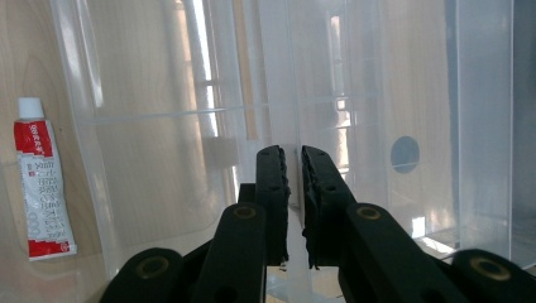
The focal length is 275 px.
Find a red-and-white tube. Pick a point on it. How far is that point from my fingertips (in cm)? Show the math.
Where the fingertips would meet: at (288, 172), depth ≈ 11.2 cm
Red-and-white tube: at (42, 189), depth ≈ 19.0 cm
Forward = object depth - fingertip depth = 19.0 - 11.2 = 7.8 cm
Right of the fingertips ≈ -16.5 cm
Down from the fingertips ≈ 1.8 cm
Straight-line distance = √(forward² + right² + down²) = √(7.8² + (-16.5)² + 1.8²) = 18.3 cm
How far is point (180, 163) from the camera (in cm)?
23.3
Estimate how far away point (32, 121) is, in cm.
18.3
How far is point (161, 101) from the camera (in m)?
0.219
